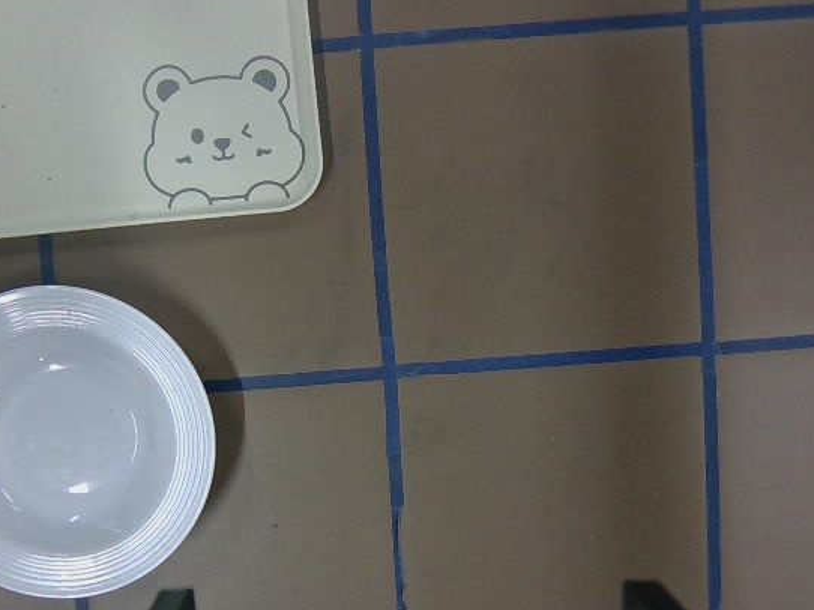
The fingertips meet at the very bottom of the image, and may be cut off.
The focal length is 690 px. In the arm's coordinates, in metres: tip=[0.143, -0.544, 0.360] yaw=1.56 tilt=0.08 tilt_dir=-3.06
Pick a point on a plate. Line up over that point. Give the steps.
Plate: pixel (59, 460)
Where the gripper would land: (375, 418)
Gap right in the picture: about -0.236 m
Gap up in the picture: about -0.028 m
Picture right, in the arm's axes = (cos(yaw), sin(yaw)) = (cos(1.56), sin(1.56)) = (0.011, 1.000)
Picture up, in the arm's axes = (-sin(yaw), cos(yaw)) = (-1.000, 0.011)
Move = gap right * picture right + gap up * picture up = -0.236 * (0.011, 1.000) + (-0.028) * (-1.000, 0.011) = (0.025, -0.236) m
Goal = tip + move = (0.143, -0.544) + (0.025, -0.236) = (0.168, -0.780) m
Distance to move = sqrt(0.025^2 + (-0.236)^2) = 0.237 m
Lined up to begin with (within 0.02 m)? 0.237 >= 0.02, so no
